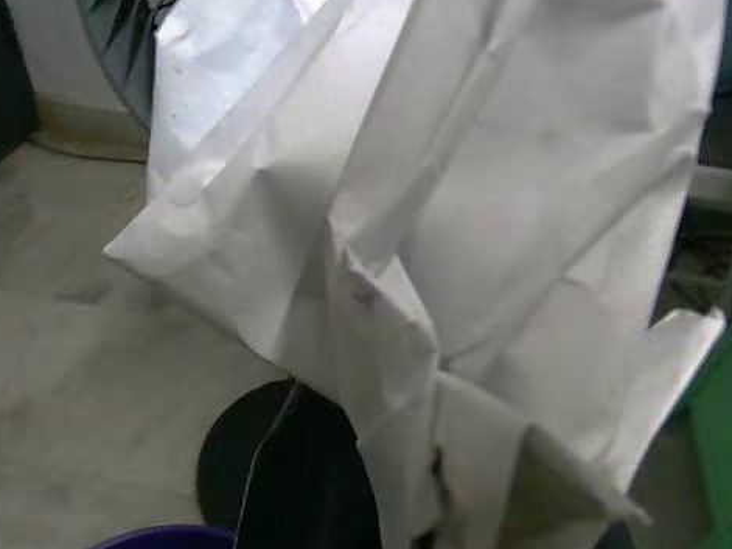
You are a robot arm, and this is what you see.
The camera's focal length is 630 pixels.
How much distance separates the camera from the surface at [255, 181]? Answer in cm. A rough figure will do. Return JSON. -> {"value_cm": 6}
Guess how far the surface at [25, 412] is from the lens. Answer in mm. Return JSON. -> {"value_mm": 875}
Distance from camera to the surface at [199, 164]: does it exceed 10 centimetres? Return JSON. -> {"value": false}
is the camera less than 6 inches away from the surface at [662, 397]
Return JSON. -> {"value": true}
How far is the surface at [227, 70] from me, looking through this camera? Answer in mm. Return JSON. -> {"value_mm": 85}
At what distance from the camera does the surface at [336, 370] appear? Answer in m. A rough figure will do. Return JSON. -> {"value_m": 0.06}
